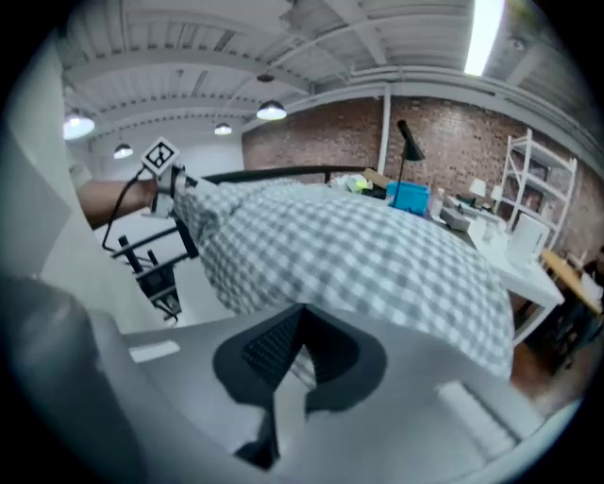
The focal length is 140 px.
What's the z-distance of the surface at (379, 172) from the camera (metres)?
It's about 2.29m away.
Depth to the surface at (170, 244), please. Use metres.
It's about 3.87m away.
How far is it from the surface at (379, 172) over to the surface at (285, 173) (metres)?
The distance is about 2.07m.
